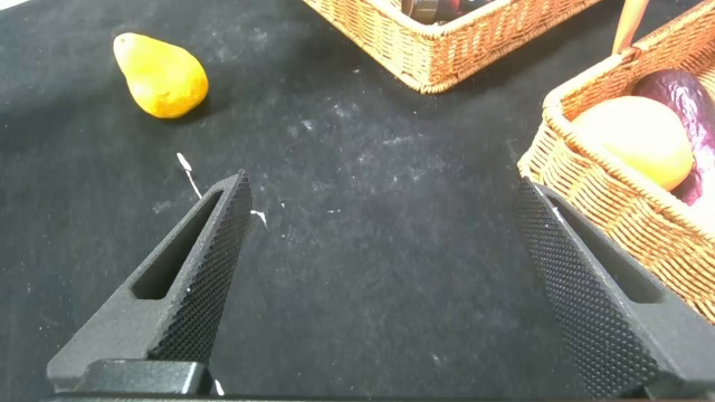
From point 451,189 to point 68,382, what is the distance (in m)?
0.27

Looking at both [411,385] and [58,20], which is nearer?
[411,385]

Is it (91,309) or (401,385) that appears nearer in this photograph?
(401,385)

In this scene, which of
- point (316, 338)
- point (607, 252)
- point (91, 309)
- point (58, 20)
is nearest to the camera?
point (607, 252)

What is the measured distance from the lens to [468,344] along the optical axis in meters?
0.23

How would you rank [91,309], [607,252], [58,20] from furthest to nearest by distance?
[58,20]
[91,309]
[607,252]

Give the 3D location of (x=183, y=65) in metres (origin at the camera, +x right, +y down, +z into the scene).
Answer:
(-0.167, -0.136, 0.350)

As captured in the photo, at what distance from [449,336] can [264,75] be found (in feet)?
1.08

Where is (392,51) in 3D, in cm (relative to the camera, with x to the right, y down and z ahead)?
(3.8, -15.5, 36.6)

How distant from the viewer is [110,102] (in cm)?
40.2

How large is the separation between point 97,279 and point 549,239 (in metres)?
0.32

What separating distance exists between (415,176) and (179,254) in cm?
23.8

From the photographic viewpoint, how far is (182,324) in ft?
0.25

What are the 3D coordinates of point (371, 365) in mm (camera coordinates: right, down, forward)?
(10, 102, 229)

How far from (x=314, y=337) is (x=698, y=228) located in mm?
228

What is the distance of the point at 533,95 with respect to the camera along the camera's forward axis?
0.34 meters

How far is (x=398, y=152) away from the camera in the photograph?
323 millimetres

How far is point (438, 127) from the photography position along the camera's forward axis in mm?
334

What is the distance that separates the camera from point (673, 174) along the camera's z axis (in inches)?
8.59

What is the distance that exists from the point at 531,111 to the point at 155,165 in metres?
0.36

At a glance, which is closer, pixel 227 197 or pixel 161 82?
pixel 227 197

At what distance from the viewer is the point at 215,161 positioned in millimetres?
339

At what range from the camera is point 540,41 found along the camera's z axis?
38.7 cm
